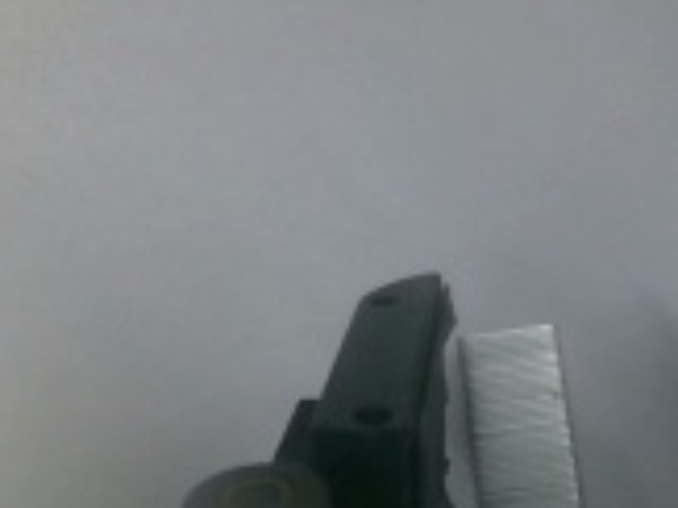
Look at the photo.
viewer distance to point column 617, row 326: 11.6 cm
point column 126, row 276 depth (from camera): 13.1 cm
point column 517, row 156 depth (from camera): 12.4 cm
point column 613, row 447 depth: 11.3 cm
camera depth of point column 314, row 331: 12.4 cm
point column 463, row 218 depth: 12.4 cm
lens-to-point column 642, row 185 distance: 12.0 cm
point-to-point distance point column 463, row 218–point column 642, row 185: 2.5 cm
